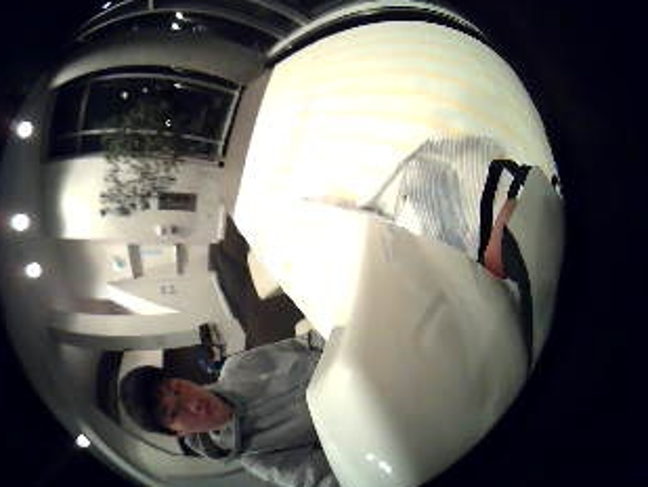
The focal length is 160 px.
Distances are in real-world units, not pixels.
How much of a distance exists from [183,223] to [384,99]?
3.38 meters

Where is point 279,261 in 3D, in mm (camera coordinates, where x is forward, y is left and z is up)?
(515, 141, -59)

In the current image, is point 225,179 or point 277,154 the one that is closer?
point 277,154

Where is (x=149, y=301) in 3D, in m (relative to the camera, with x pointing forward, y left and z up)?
(1.936, 3.363, -1.271)

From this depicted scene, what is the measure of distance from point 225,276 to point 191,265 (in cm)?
141.0

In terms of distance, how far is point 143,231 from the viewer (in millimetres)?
1733

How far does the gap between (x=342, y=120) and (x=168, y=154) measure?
214.4cm

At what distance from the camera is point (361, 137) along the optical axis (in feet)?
1.04

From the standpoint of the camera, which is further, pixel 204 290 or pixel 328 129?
pixel 204 290

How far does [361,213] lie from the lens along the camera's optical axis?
0.27 m

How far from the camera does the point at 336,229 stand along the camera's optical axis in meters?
0.33

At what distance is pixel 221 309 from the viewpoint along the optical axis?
8.720ft

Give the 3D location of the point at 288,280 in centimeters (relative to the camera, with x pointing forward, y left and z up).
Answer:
(48.9, 10.7, -11.5)

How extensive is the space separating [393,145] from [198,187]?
3119 mm

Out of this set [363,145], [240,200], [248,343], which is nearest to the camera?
[363,145]

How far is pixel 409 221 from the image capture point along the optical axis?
20.4 centimetres

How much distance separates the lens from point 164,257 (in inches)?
94.54

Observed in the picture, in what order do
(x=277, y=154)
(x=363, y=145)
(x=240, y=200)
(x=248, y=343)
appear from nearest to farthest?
(x=363, y=145)
(x=277, y=154)
(x=240, y=200)
(x=248, y=343)

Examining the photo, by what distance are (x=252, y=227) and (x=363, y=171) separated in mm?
509

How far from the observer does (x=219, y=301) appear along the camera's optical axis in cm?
279.5

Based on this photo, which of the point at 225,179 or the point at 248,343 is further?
the point at 248,343

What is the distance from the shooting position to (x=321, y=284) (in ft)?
1.29

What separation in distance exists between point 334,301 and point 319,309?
6.3 cm
